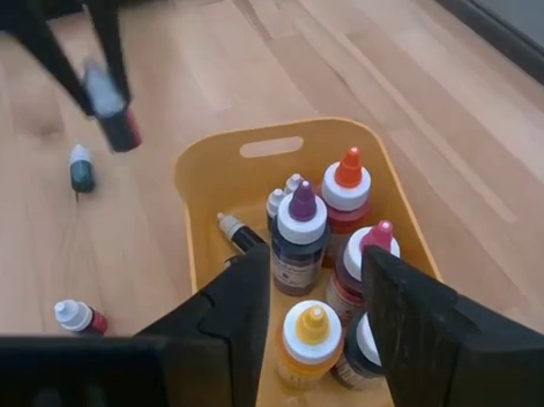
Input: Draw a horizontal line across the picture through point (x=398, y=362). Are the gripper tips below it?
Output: No.
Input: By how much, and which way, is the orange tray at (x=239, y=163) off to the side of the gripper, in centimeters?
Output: Approximately 4.1 centimeters to the left.
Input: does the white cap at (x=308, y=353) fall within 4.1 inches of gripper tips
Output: yes
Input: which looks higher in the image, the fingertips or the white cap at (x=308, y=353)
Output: In the image, the fingertips appear higher than the white cap at (x=308, y=353).
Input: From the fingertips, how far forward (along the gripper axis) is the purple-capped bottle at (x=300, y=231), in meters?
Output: Still 0.086 meters.
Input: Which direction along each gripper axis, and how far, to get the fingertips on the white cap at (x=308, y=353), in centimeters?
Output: Move the gripper 0.2 centimeters to the right, 6.5 centimeters down and 4.0 centimeters forward.
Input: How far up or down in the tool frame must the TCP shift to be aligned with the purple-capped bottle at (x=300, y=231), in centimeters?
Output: Shift 2.5 centimeters down.
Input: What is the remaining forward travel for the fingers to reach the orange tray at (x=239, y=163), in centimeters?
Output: 17.6 centimeters.
